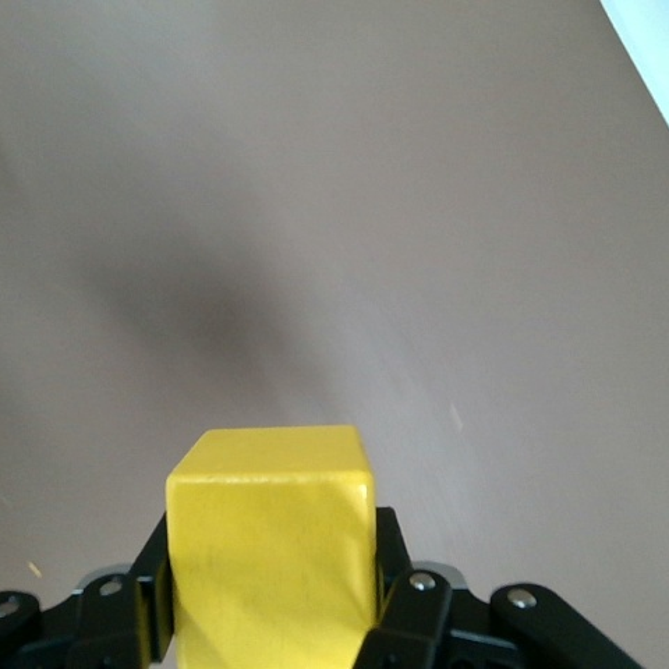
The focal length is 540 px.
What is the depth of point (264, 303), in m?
0.329
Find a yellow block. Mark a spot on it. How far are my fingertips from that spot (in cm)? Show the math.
Where the fingertips would meet: at (280, 533), depth ~ 16.4 cm
Yellow block: at (271, 508), depth ~ 12.9 cm
Ahead = object depth - fingertip depth = 12.9 - 16.4 = -3.5 cm
Right of the fingertips ~ 0.0 cm
Down from the fingertips ~ -1.9 cm
Straight-line distance = sqrt(ahead**2 + right**2 + down**2) = sqrt((-3.5)**2 + 0.0**2 + (-1.9)**2) = 4.0 cm
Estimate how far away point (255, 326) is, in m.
0.329
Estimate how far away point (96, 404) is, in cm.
32.7
